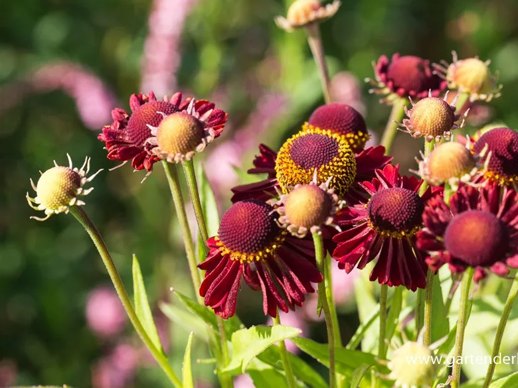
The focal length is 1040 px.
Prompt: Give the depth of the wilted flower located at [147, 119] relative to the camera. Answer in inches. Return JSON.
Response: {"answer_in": 11.0}

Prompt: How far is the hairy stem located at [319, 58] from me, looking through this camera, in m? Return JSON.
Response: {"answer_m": 0.348}

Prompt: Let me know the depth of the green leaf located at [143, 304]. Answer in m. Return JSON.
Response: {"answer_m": 0.298}

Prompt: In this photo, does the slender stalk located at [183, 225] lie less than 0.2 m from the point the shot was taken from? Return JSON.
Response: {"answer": false}

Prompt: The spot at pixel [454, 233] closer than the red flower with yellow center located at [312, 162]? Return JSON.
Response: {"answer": true}

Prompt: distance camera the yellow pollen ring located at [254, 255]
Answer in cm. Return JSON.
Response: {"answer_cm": 27.5}

